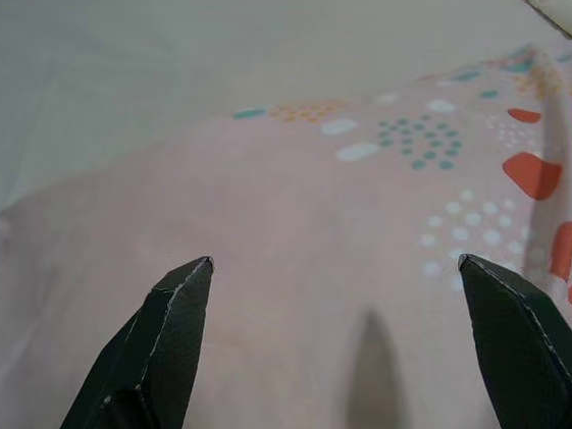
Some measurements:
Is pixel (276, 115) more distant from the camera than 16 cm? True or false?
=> True.
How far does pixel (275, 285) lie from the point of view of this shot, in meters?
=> 0.182 m.
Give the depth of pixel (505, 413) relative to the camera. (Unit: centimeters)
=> 8.3 cm.
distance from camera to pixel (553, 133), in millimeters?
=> 238 mm.
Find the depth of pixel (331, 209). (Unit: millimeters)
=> 207 mm.
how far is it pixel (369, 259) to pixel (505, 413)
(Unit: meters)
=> 0.105 m.
